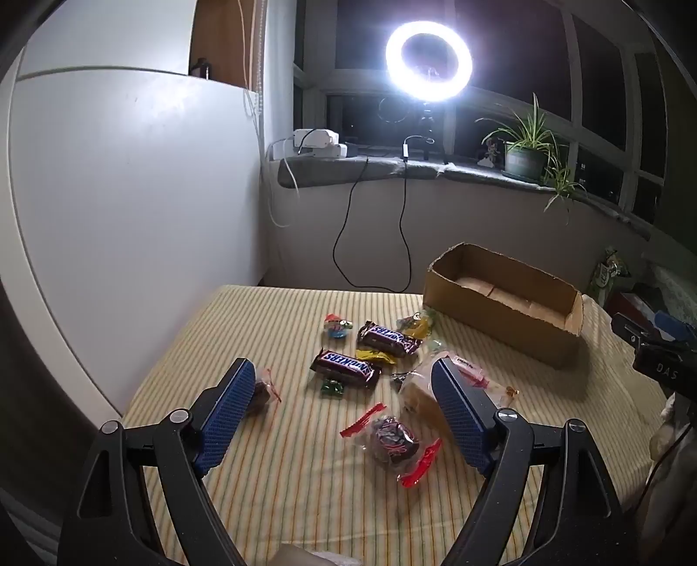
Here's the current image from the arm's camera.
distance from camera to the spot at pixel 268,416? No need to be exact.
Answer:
I'd estimate 24 cm.
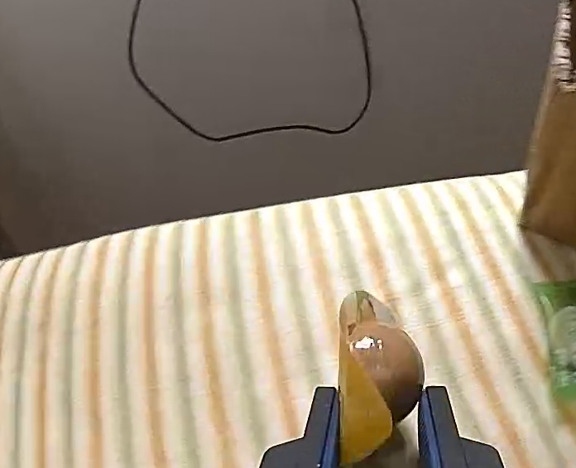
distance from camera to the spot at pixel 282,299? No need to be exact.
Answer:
I'd estimate 15 cm.
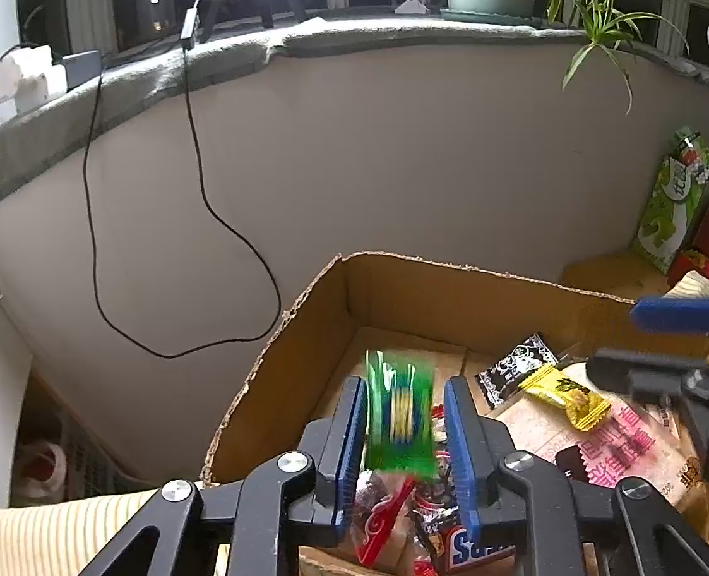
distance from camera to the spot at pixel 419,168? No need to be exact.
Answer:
I'd estimate 45 cm.
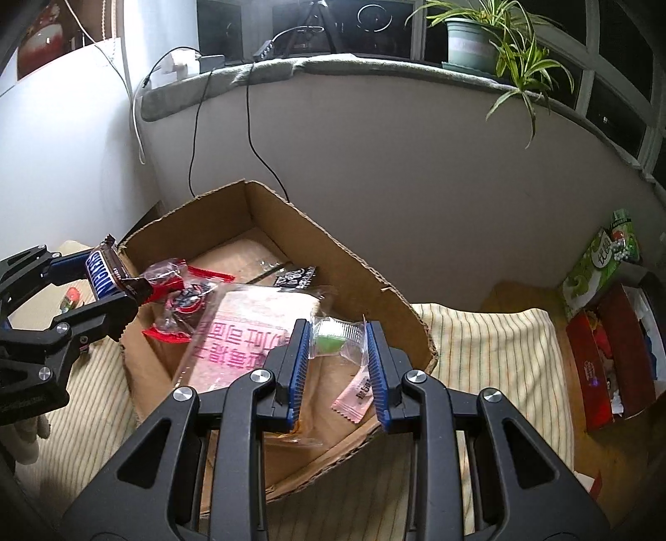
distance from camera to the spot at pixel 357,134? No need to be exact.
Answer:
I'd estimate 39 cm.
